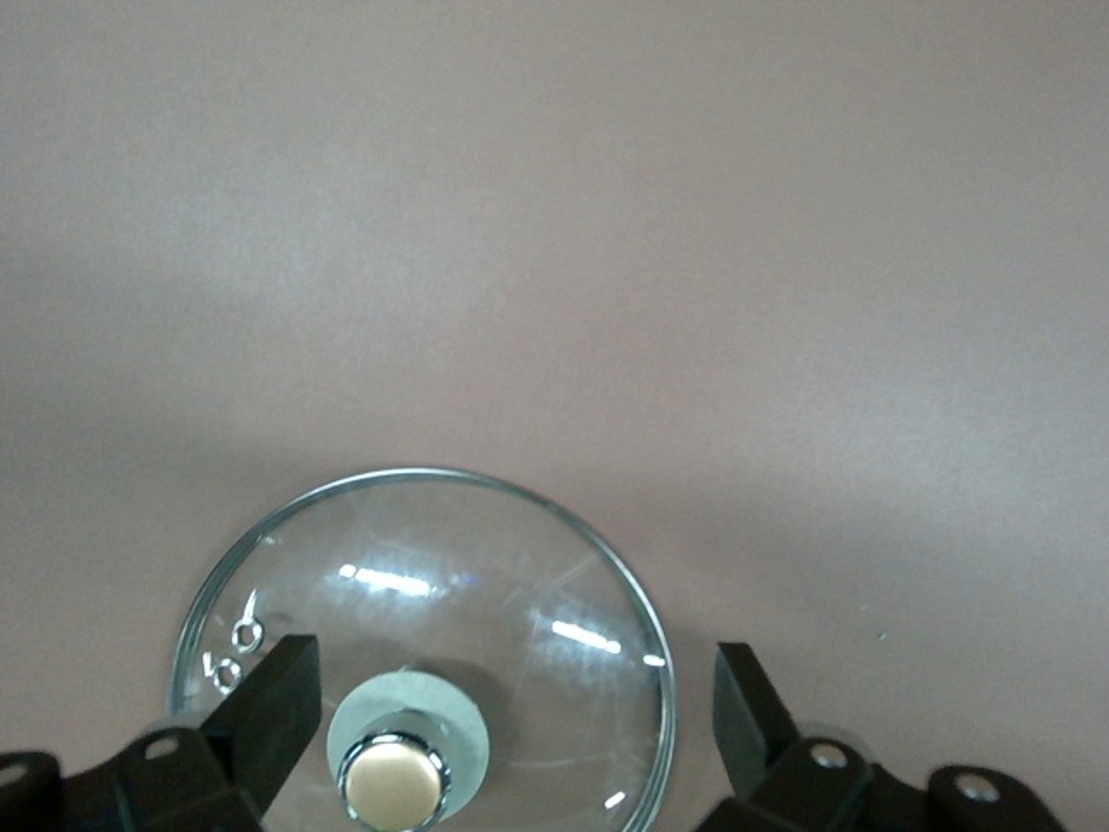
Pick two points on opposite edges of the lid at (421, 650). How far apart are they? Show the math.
True size ≈ 23.5 cm
Edges: (177, 650), (667, 650)
Apparent size = 667 - 177 = 490 px
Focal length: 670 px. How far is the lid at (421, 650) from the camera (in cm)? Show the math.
Depth = focal length × true size / apparent size = 670 × 23.5 / 490 = 32.1 cm
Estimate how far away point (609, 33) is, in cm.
30.7
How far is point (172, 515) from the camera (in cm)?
31.6
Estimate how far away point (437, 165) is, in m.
0.309
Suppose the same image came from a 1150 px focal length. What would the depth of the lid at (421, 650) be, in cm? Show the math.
Depth = focal length × true size / apparent size = 1150 × 23.5 / 490 = 55.2 cm
